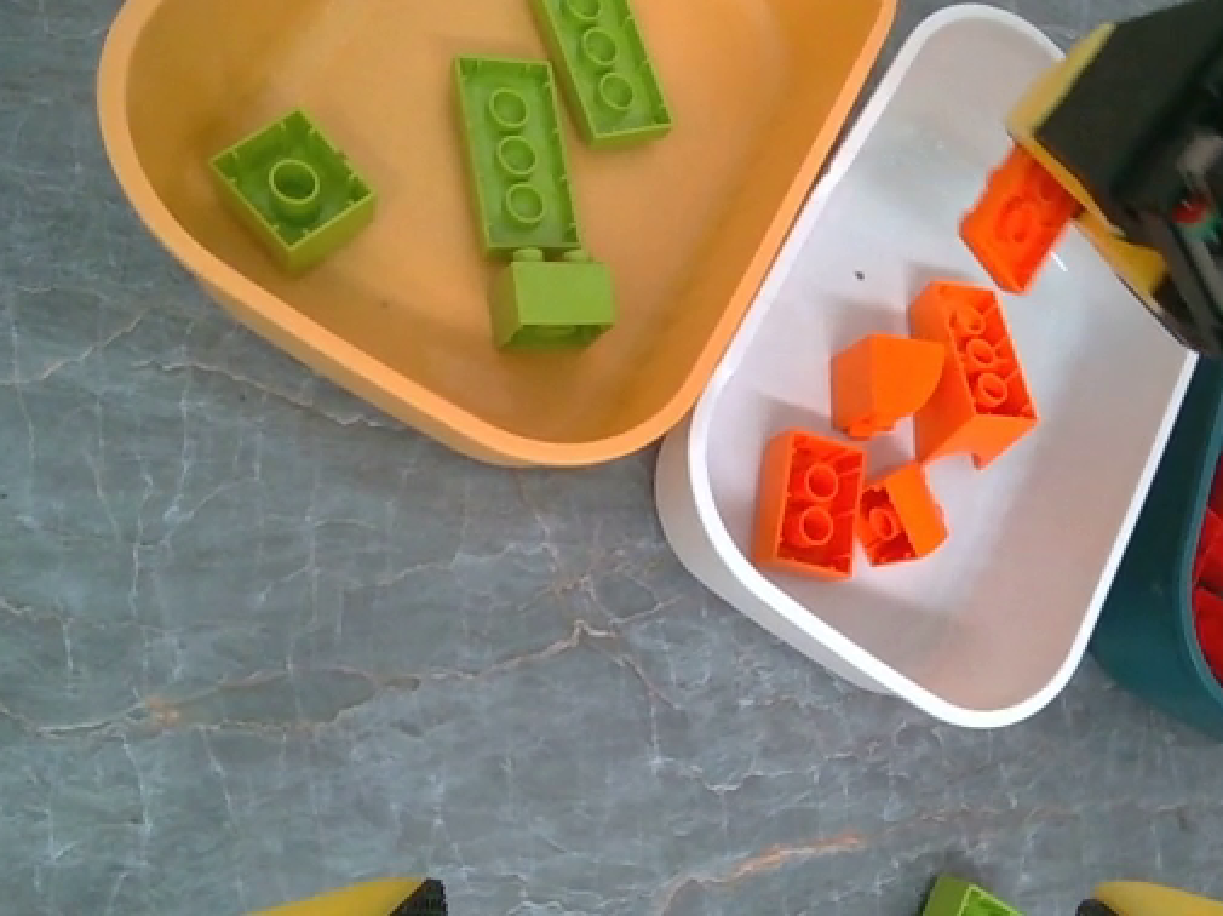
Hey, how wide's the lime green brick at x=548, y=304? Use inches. 1.1 in
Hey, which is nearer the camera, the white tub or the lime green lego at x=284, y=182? the lime green lego
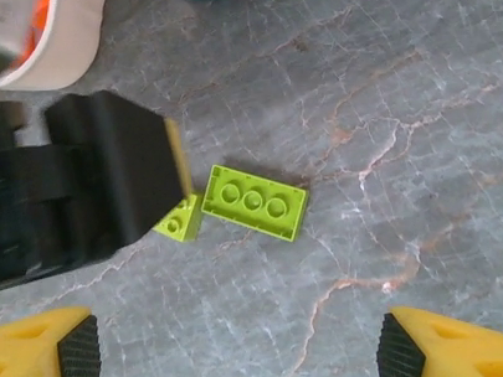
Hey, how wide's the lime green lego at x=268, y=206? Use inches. 1.3 in
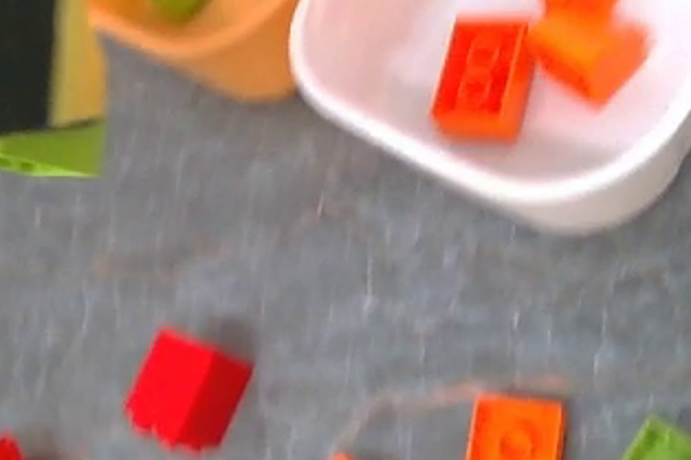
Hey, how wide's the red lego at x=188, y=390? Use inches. 1.7 in
